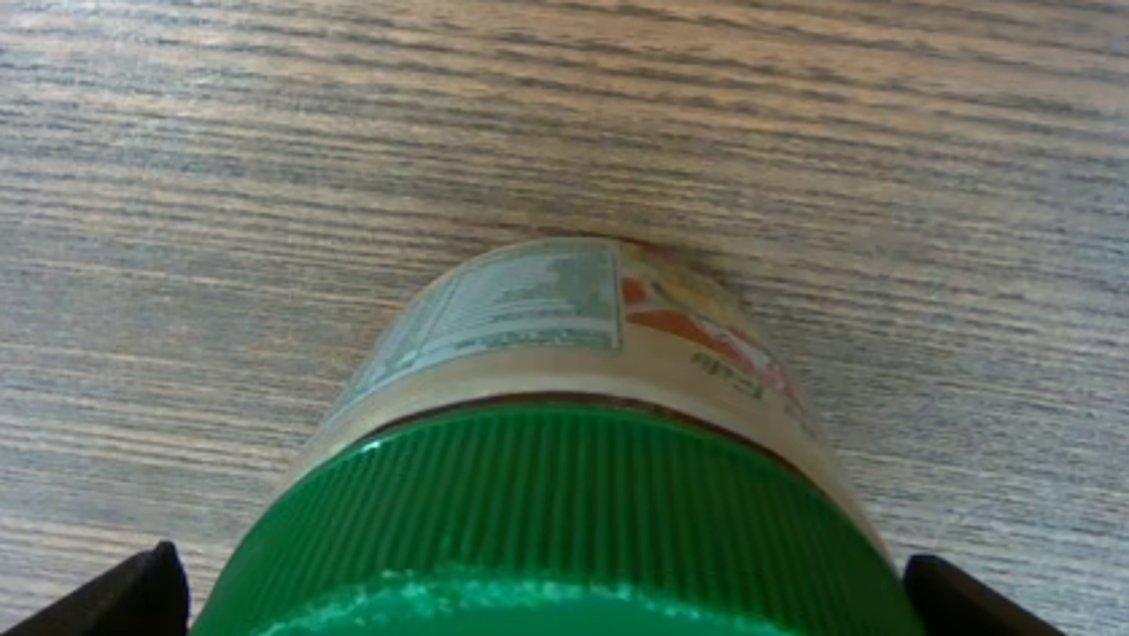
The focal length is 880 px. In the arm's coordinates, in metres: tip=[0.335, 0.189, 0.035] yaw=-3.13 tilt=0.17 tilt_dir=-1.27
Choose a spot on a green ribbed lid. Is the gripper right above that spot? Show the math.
Green ribbed lid: at (556, 583)
Going straight down, the gripper lands at: (553, 420)
Offset right in the image ≈ 0.002 m
Offset up in the image ≈ 0.024 m, after correcting for the viewing angle (in raw pixels, the point is below the landing spot)
Image right, in the arm's axes = (cos(yaw), sin(yaw)) = (cos(-3.13), sin(-3.13)) = (-1.000, -0.012)
Image up, in the arm's axes = (-sin(yaw), cos(yaw)) = (0.012, -1.000)
Move = offset right * image right + offset up * image up = 0.002 * (-1.000, -0.012) + 0.024 * (0.012, -1.000) = (-0.002, -0.024) m
Target = tip + move = (0.335, 0.189) + (-0.002, -0.024) = (0.333, 0.165) m
Length of the move = sqrt((-0.002)^2 + (-0.024)^2) = 0.024 m
Lined up (within 0.02 m)? 0.024 >= 0.02, so no
